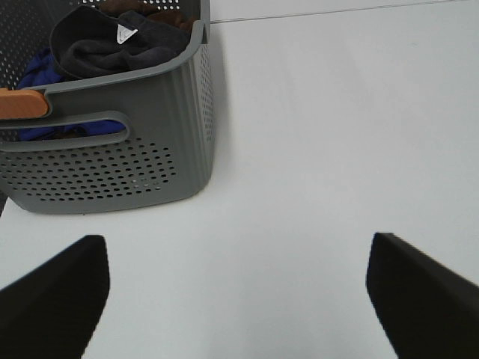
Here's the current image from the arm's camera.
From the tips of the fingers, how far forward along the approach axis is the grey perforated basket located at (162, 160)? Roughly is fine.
Around 10 inches forward.
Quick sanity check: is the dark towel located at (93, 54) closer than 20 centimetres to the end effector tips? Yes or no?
No
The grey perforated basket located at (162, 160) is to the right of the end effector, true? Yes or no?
No
